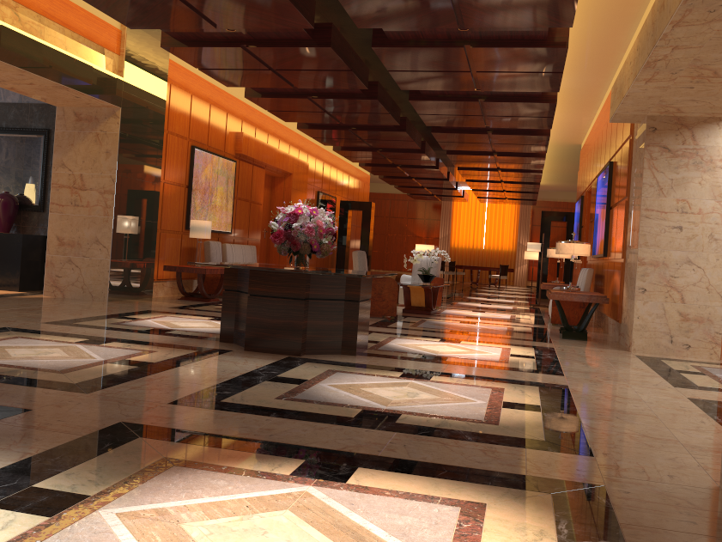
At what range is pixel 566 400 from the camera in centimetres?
535

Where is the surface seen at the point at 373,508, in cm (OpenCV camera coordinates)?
(4, 86, 278)

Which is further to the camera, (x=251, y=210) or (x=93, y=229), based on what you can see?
(x=251, y=210)

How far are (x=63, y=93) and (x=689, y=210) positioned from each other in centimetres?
782

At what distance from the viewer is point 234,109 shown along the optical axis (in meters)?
14.8

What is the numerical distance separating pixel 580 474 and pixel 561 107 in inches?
521

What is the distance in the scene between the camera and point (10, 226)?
1189 centimetres

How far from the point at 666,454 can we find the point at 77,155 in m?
9.13

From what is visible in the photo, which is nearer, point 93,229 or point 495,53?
point 495,53

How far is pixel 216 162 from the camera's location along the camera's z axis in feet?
45.8

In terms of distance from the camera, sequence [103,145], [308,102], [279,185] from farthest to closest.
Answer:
[279,185]
[308,102]
[103,145]

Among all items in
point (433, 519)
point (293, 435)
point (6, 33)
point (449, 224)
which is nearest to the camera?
point (433, 519)

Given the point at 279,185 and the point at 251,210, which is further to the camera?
the point at 279,185

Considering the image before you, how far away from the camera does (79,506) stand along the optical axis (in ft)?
8.43

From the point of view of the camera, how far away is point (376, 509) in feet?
9.11

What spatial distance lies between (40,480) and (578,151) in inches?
800

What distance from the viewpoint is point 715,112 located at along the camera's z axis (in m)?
8.46

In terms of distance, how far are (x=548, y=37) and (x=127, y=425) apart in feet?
21.1

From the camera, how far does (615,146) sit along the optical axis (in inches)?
454

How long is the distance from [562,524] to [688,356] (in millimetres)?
6680

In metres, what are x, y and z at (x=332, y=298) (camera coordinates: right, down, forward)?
(-0.25, 0.24, 6.80)

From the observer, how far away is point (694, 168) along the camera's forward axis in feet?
28.6

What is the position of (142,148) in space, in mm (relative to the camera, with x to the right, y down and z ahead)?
(-3263, -1837, 11236)
